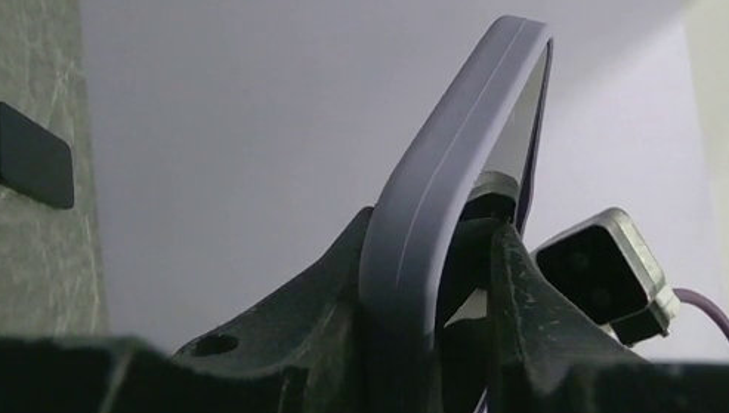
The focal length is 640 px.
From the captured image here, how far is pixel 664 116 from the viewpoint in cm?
90.5

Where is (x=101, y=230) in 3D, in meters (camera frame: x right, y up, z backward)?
(-0.318, -0.026, -0.848)

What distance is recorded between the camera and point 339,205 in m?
0.865

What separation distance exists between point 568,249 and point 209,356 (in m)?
0.224

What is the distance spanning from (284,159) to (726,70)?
2.434ft

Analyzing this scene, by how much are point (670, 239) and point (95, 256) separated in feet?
2.493

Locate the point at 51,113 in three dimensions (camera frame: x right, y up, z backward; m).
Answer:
(-0.320, 0.099, -0.710)

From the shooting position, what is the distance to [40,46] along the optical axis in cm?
70.1

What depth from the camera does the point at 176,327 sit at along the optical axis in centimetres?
84.3

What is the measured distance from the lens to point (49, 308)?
65.0 cm

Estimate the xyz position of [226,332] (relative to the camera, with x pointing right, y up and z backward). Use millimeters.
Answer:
(-17, -16, -86)

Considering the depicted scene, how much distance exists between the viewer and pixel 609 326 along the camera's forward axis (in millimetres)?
269

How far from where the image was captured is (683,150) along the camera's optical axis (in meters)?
0.903

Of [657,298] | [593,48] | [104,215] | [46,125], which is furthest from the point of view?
[593,48]

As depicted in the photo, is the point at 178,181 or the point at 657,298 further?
the point at 178,181

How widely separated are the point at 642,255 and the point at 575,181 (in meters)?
0.656

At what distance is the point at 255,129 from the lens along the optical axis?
2.847ft

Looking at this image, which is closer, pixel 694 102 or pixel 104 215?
pixel 104 215

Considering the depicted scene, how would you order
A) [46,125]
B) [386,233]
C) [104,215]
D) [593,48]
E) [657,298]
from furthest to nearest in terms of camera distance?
[593,48], [104,215], [46,125], [657,298], [386,233]

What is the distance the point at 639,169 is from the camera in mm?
896

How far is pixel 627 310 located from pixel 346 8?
0.715 metres

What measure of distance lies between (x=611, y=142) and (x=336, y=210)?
16.16 inches
